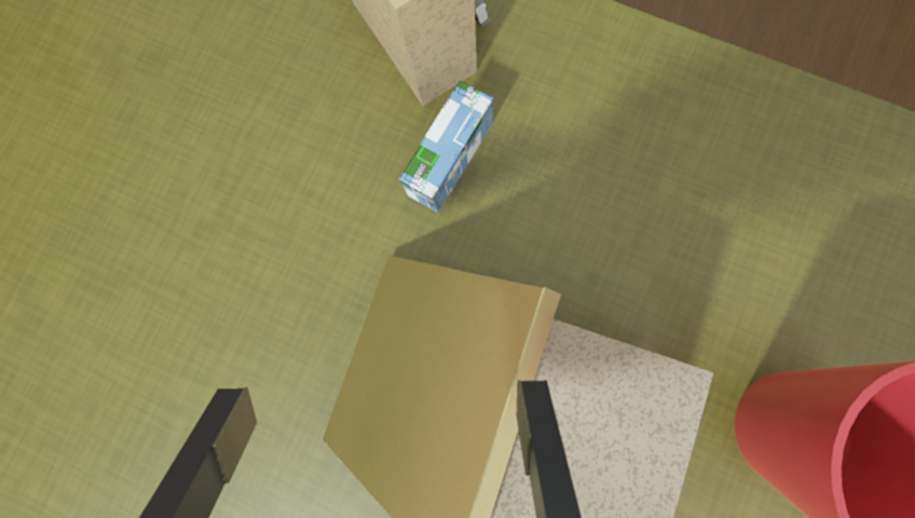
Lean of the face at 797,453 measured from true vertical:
8°
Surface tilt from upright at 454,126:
90°
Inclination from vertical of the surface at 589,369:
90°
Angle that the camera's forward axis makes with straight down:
8°
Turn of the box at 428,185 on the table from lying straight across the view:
59°
